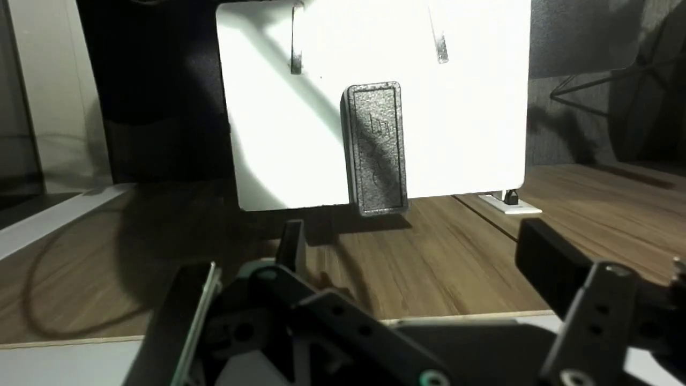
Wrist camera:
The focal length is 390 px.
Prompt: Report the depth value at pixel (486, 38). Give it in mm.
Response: 379 millimeters

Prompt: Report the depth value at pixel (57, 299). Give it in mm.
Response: 540 millimeters

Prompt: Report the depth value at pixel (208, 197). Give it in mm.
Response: 1039 millimeters

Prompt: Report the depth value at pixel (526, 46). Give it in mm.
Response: 381 millimeters

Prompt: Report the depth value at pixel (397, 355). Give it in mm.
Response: 74 millimeters

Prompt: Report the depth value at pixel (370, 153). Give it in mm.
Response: 377 millimeters

